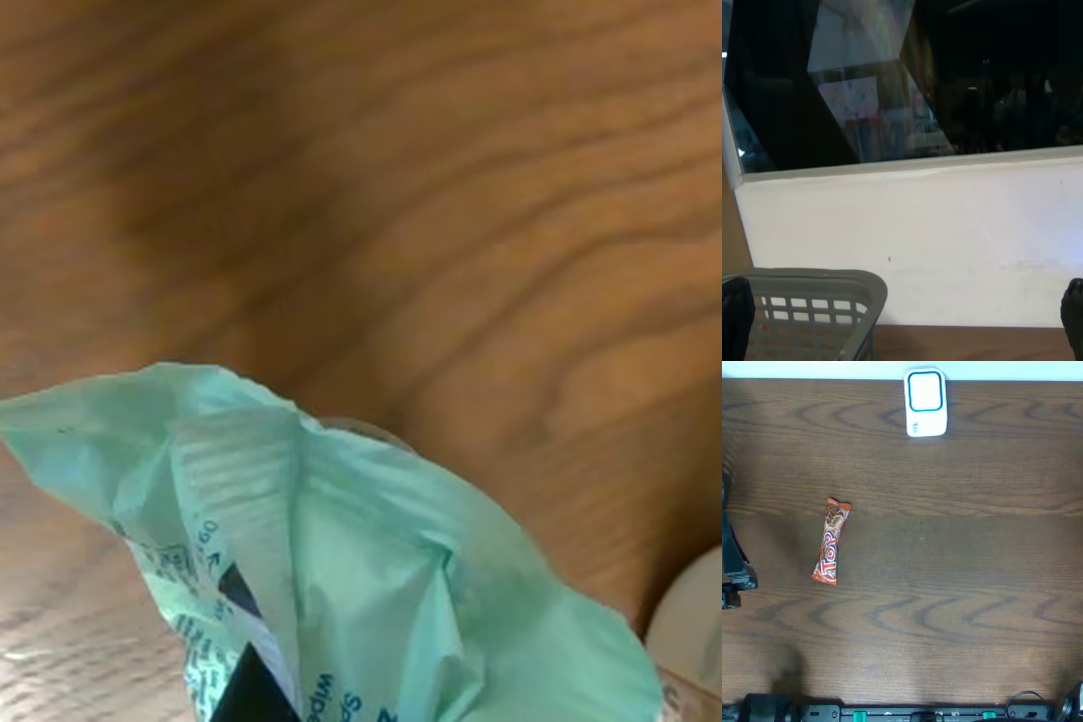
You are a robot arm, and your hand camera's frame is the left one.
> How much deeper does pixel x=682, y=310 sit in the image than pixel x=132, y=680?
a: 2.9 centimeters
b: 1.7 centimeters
a
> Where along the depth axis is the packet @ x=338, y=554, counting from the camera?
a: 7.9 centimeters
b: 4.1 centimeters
a
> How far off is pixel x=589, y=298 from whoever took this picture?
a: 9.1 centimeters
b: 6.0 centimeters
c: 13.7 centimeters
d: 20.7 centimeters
d
